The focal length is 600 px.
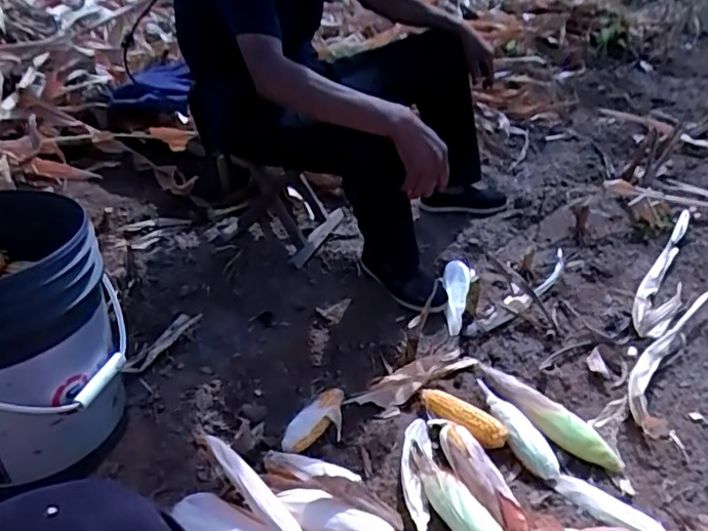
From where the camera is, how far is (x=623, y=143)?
214.8 centimetres

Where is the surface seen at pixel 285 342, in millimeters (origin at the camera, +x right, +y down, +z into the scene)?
(-142, 161, 1246)

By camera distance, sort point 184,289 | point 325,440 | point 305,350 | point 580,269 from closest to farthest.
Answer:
point 325,440
point 305,350
point 184,289
point 580,269

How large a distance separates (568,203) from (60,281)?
1.407 meters

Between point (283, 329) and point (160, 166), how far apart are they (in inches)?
30.20

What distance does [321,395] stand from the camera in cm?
109.2

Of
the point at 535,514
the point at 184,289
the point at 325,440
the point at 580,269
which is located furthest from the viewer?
the point at 580,269

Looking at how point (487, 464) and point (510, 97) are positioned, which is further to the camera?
point (510, 97)

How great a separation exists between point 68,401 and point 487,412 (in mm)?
666

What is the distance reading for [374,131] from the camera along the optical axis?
95.1 centimetres

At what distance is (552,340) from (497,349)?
0.120 metres

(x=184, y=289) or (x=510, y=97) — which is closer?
(x=184, y=289)

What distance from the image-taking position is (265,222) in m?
1.614

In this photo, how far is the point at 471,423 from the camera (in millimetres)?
998

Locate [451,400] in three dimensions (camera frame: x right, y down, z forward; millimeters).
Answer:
(169, 233, 1032)

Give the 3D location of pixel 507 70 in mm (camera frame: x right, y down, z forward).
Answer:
(621, -791, 2421)

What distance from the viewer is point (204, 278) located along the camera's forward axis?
53.45 inches

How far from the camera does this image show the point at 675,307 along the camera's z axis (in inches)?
52.42

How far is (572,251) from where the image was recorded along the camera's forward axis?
1.603m

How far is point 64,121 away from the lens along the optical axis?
1798 millimetres

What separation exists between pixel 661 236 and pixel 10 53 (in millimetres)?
1756

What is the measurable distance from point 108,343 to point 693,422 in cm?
98.7

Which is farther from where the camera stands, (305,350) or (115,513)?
(305,350)
